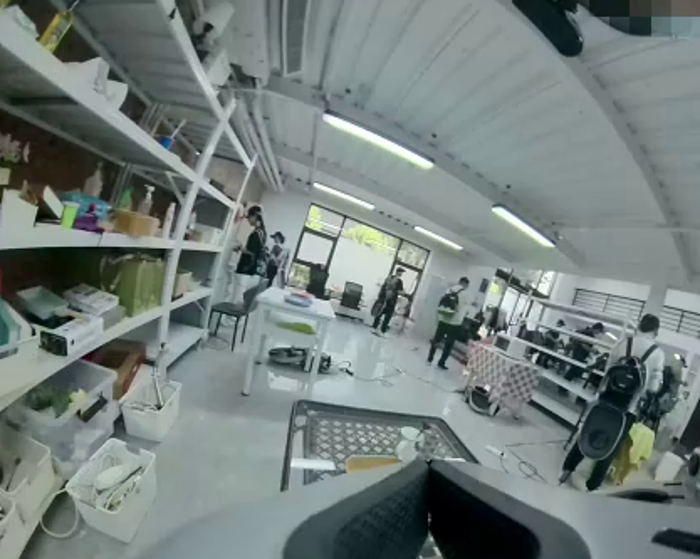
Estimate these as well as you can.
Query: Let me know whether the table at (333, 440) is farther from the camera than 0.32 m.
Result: yep
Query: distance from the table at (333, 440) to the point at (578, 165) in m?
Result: 3.06
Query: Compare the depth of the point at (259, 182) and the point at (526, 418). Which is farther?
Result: point at (259, 182)
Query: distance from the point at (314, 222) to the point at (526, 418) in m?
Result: 5.45
